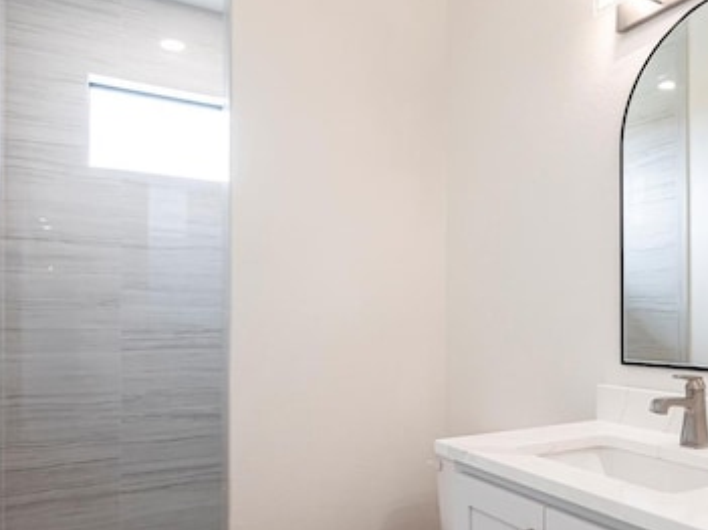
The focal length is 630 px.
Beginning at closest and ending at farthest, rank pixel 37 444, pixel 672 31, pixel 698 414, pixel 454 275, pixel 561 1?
pixel 698 414
pixel 672 31
pixel 561 1
pixel 454 275
pixel 37 444

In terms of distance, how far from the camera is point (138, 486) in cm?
310

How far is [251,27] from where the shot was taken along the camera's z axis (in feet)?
7.51

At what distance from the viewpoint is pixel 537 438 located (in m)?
1.48

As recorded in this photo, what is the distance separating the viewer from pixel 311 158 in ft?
7.72

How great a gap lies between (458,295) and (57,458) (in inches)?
77.6

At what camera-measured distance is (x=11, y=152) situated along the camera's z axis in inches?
118

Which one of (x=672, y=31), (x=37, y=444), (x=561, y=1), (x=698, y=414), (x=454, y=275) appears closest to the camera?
(x=698, y=414)

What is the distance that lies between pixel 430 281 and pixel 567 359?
2.48ft

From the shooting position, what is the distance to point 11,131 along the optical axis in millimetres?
2993

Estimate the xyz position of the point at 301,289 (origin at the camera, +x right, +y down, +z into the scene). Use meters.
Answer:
(-0.18, 0.09, 2.30)

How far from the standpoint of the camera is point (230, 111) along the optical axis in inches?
88.1

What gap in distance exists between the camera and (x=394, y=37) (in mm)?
2524

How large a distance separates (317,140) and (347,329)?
2.28 ft

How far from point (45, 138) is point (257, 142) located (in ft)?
4.22

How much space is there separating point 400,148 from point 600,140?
87cm

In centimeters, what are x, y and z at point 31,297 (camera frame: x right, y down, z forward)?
(-139, 16, 297)

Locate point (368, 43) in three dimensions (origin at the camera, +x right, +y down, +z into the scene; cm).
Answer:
(7, -82, 247)

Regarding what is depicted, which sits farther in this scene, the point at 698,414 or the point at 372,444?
the point at 372,444

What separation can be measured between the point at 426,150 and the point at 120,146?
1508 mm

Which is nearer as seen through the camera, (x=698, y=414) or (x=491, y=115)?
(x=698, y=414)

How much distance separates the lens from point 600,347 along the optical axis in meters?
1.77
